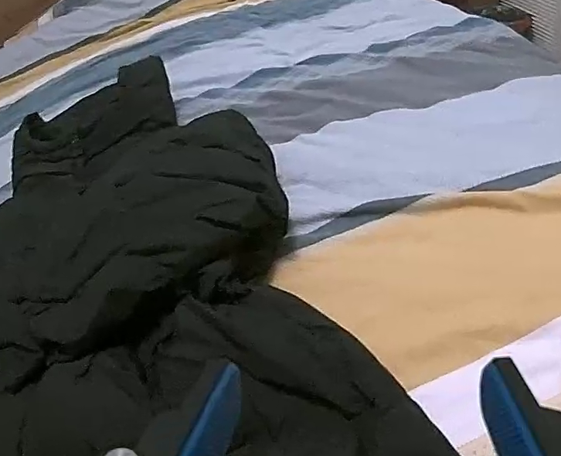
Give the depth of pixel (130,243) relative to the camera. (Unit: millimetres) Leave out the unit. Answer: 363
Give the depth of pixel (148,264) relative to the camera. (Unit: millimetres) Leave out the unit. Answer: 349
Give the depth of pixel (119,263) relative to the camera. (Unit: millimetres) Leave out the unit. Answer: 350
